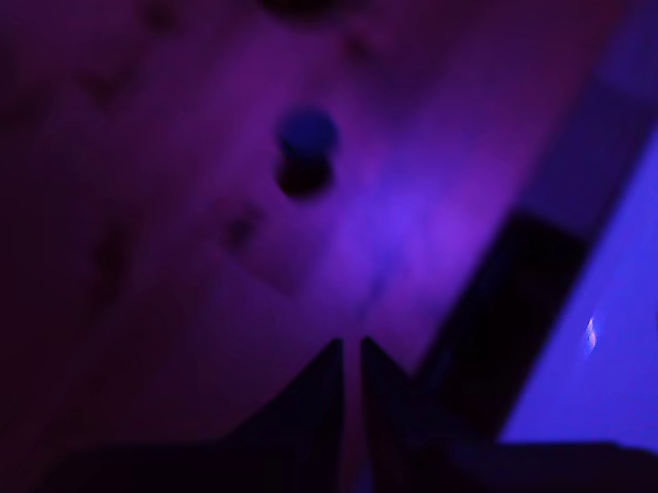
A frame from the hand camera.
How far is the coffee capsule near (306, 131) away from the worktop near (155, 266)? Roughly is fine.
roughly 13 centimetres
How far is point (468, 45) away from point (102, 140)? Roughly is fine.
roughly 27 centimetres
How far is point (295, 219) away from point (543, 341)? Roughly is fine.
roughly 17 centimetres
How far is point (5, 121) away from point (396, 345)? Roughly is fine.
roughly 32 centimetres
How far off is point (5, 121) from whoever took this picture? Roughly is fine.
Around 33 centimetres.
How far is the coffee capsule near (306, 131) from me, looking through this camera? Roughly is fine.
Its depth is about 27 centimetres.
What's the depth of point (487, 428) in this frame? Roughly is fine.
Point (487, 428) sits about 26 centimetres away.
